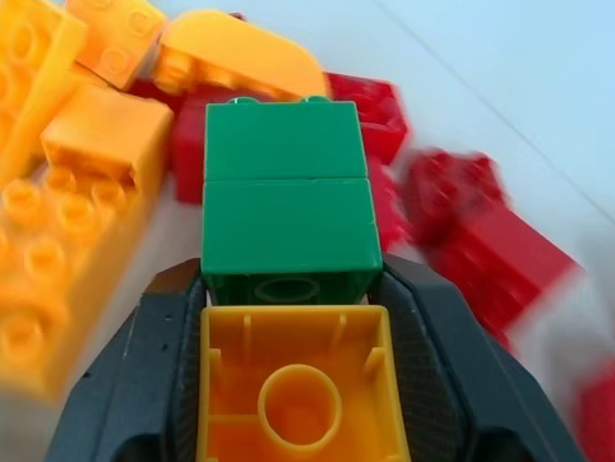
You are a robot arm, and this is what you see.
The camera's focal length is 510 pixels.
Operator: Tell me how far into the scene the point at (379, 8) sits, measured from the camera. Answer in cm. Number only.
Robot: 23.8
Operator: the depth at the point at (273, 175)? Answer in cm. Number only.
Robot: 9.6
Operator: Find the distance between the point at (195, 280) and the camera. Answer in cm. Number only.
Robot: 8.5
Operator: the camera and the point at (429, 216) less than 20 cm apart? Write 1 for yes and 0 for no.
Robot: 1
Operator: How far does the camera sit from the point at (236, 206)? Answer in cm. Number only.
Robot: 9.2
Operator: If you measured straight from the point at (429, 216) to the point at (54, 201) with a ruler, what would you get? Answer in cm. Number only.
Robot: 10.2
